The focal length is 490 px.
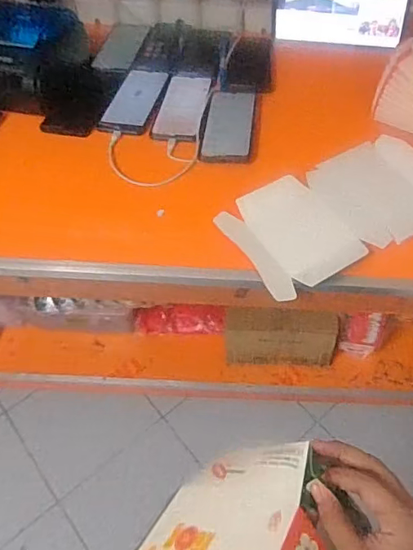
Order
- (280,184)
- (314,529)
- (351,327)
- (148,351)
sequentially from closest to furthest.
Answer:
(314,529) < (280,184) < (351,327) < (148,351)

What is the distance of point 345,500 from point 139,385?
1.085 m

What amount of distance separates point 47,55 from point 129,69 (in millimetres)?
128

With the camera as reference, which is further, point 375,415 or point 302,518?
point 375,415

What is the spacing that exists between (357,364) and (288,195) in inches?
26.46

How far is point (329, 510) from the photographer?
0.330m

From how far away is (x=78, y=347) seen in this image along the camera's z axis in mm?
1367

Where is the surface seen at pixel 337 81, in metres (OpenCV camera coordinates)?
(0.232, -0.340, 0.811)

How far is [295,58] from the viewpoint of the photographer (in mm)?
836

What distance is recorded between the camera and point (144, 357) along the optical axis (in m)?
1.351

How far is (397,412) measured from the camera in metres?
1.187

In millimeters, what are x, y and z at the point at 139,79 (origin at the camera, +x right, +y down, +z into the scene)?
(-103, -327, 827)

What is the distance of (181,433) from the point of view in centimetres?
134.2

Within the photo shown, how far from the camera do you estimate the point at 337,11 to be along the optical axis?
0.808 m

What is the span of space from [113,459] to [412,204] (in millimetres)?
1067

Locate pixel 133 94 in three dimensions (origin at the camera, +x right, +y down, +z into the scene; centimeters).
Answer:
(-10.9, -29.1, 80.3)

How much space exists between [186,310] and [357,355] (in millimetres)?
441

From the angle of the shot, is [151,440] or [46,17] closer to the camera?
[46,17]

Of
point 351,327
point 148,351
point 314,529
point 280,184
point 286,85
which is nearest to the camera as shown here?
point 314,529

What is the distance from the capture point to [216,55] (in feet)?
2.808

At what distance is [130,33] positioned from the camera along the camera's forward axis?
0.906m

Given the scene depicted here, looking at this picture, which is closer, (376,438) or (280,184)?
(280,184)

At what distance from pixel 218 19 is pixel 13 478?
1231 mm
